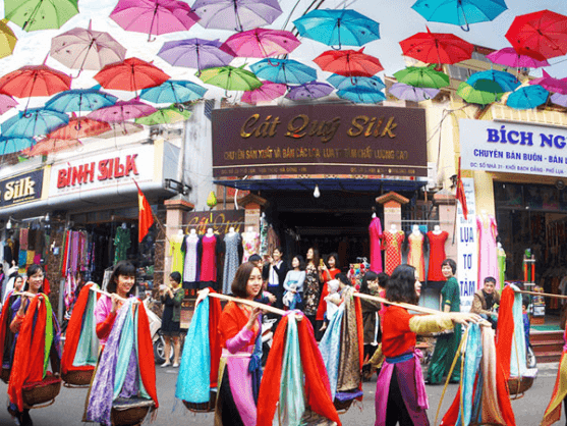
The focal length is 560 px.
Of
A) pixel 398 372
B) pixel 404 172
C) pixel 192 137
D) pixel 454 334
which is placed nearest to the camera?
pixel 398 372

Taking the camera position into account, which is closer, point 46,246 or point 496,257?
point 496,257

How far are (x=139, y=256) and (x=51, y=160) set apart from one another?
3.74 metres

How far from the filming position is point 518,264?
47.5ft

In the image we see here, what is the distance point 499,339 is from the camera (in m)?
5.25

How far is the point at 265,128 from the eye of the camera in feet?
39.6

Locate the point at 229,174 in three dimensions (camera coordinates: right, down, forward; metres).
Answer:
(-1.13, -0.83, 12.10)

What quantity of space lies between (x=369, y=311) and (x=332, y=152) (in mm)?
4620

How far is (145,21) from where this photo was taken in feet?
25.7

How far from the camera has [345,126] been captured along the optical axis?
464 inches

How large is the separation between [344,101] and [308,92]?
6.81 feet

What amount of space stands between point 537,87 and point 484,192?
344 centimetres

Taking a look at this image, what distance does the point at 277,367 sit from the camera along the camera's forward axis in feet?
13.4

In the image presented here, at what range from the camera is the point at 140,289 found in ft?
45.3

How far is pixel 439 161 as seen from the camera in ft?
42.8

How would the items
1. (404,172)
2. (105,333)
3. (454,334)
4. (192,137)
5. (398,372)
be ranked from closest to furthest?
(398,372) < (105,333) < (454,334) < (404,172) < (192,137)

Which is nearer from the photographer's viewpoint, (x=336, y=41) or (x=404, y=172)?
(x=336, y=41)

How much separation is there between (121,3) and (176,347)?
5.96m

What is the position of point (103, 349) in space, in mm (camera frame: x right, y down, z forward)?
(-1500, 1138, 4960)

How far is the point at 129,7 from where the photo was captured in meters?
7.58

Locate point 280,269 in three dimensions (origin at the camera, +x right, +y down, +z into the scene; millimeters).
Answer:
(-40, 1129, 11369)

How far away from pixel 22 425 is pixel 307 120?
7.87 m
